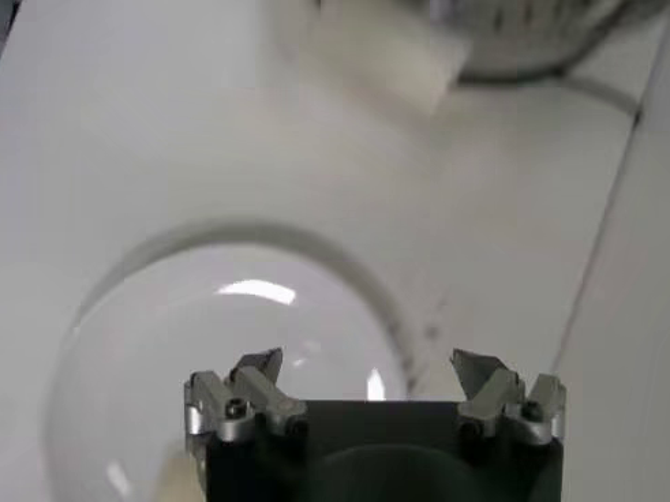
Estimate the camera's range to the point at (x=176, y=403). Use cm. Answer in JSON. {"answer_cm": 41.0}
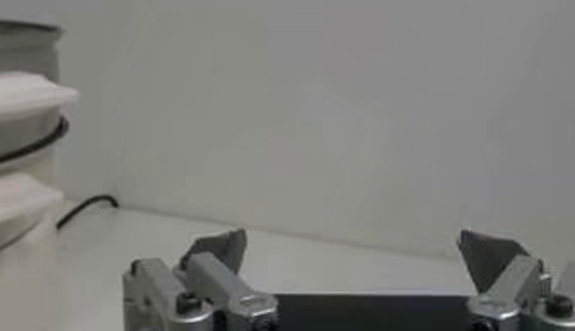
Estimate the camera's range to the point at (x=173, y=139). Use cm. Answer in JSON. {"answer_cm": 65.1}
